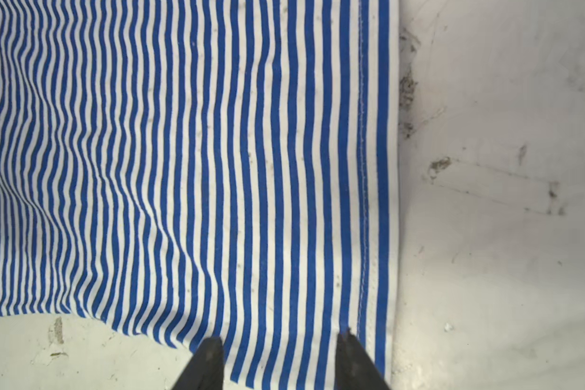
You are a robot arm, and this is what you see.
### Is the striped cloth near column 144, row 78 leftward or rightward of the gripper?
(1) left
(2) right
1

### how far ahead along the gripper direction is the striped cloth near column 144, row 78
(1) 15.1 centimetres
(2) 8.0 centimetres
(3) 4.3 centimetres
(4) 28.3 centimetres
1

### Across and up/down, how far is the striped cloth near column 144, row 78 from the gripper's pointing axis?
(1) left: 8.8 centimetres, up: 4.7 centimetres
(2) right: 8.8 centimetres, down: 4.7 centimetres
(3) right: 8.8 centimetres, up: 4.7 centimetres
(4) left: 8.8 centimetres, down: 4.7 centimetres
1

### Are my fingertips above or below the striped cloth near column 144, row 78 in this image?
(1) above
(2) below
2

